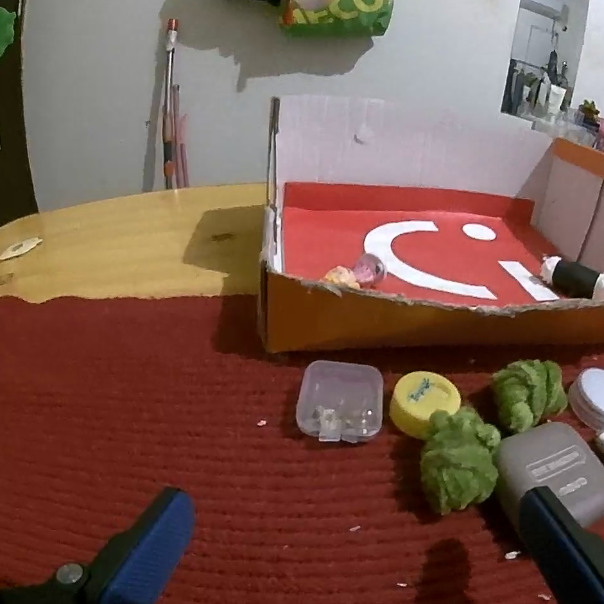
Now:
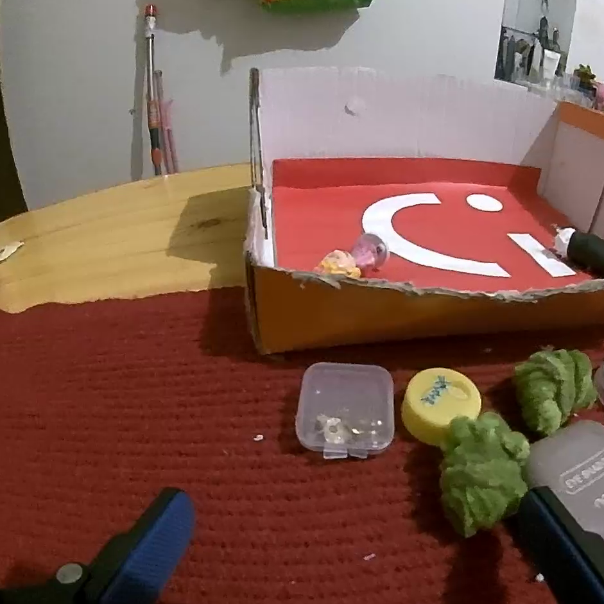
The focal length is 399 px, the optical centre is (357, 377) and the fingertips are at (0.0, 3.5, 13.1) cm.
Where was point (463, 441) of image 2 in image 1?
[442, 429]
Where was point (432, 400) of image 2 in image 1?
[416, 397]
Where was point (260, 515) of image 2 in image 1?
[259, 488]
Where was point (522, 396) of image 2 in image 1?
[498, 398]
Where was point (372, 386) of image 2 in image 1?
[365, 383]
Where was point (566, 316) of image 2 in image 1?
[545, 334]
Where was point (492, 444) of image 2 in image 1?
[467, 432]
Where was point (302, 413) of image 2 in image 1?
[302, 402]
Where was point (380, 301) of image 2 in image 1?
[376, 310]
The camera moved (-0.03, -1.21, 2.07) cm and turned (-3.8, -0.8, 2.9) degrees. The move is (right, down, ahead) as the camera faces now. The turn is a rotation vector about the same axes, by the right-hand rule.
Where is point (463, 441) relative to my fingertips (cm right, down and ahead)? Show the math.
In image 1: (442, 429)
Lens distortion: small
With the camera's turn undone = (442, 429) rotated by (3.8, 0.8, -2.9) degrees = (449, 398)
Parallax in y = 398 − 441 = -43 px
Pixels from centre = 398 − 377 = 21 px
Depth = (focal length × move down − pixels from centre × move ahead) / parallax = (399 × (-1.21) − 21 × 2.07) / (-43) = (-482.79 − 43.47) / (-43) = -526.26 / (-43) = 12.2 cm
Right of the camera ≈ 3.4 cm
Down from the camera ≈ 2.0 cm
Offset = (right, down, depth) − fingertips = (3.4, 2.0, 12.2) − (0.0, 3.5, 13.1) = (3.4, -1.5, -0.9) cm
Between the fingers? maybe
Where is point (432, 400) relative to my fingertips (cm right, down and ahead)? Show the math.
In image 1: (416, 397)
Lens distortion: small
With the camera's turn undone = (416, 397) rotated by (3.8, 0.8, -2.9) degrees = (422, 367)
Parallax in y = 367 − 400 = -33 px
Pixels from centre = 367 − 377 = -10 px
Depth = (focal length × move down − pixels from centre × move ahead) / parallax = (399 × (-1.21) − (-10) × 2.07) / (-33) = (-482.79 − (-20.7)) / (-33) = -462.09 / (-33) = 14.0 cm
Right of the camera = (x − centre x) × depth / focal length = (432 − 357) × 14.0 / 399 = 2.6 cm
Down from the camera = (y − centre y) × depth / focal length = (400 − 377) × 14.0 / 399 = 0.8 cm
Offset = (right, down, depth) − fingertips = (2.6, 0.8, 14.0) − (0.0, 3.5, 13.1) = (2.6, -2.7, 0.9) cm
Between the fingers? no
